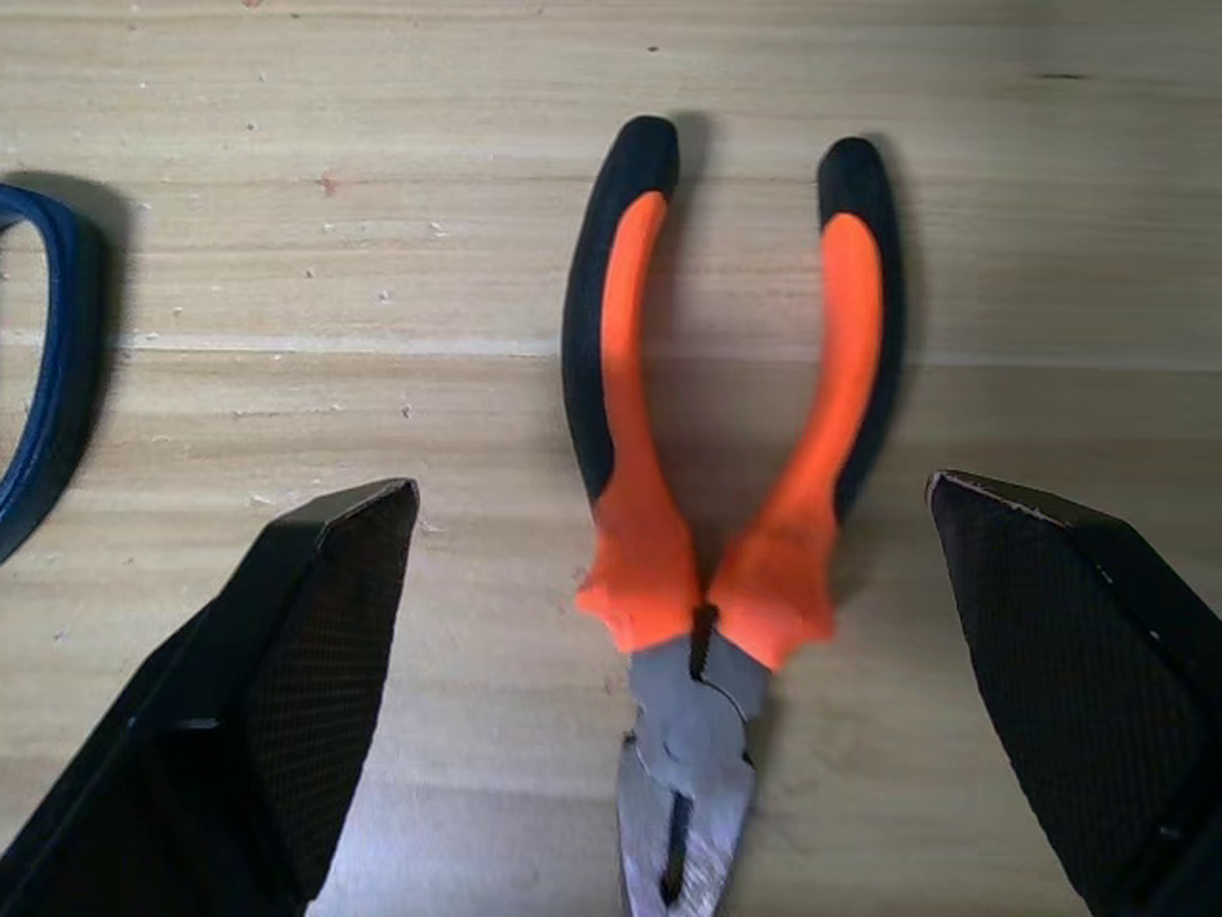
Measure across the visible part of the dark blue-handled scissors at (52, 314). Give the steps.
True size ≈ 6.3 cm
Opposite edges: (52, 199), (52, 507)
Size in the image = 507 - 199 = 308 px
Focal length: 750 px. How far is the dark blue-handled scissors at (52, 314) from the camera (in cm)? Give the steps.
Depth = focal length * true size / size in the image = 750 * 6.3 / 308 = 15.3 cm
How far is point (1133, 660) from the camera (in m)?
0.063
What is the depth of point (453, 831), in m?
0.136
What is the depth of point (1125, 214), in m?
0.141
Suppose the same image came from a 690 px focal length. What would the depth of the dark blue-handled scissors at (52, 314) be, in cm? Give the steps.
Depth = focal length * true size / size in the image = 690 * 6.3 / 308 = 14.1 cm
